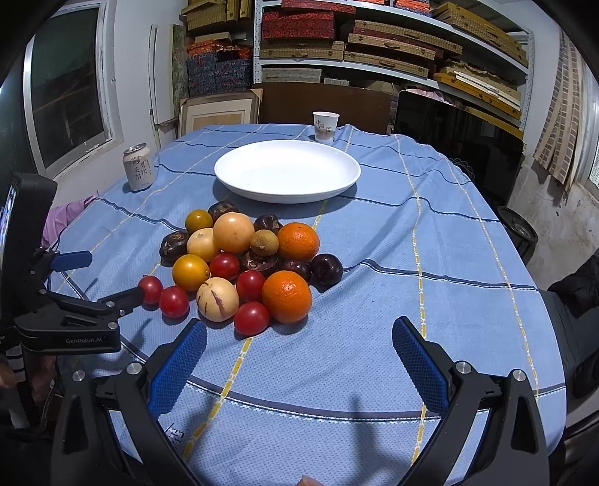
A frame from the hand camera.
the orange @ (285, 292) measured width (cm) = 3.8
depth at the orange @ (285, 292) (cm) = 18.0
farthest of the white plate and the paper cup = paper cup
